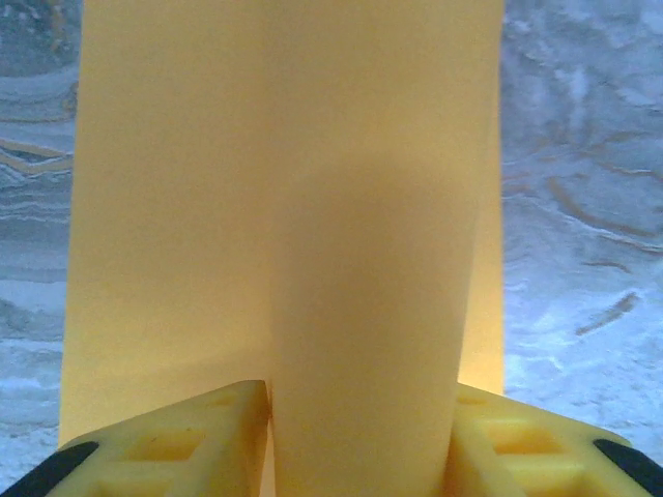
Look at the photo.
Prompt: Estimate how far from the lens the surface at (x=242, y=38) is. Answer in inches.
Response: Approx. 3.7 inches.

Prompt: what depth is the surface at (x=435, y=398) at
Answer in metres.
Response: Approx. 0.069 metres.

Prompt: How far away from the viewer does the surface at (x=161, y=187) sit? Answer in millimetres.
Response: Approx. 98 millimetres.

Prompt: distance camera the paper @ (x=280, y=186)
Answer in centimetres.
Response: Approx. 10.0 centimetres.

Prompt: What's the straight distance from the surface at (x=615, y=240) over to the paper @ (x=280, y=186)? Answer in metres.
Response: Approx. 0.104 metres.

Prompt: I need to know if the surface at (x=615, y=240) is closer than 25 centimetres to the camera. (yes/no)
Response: Yes.

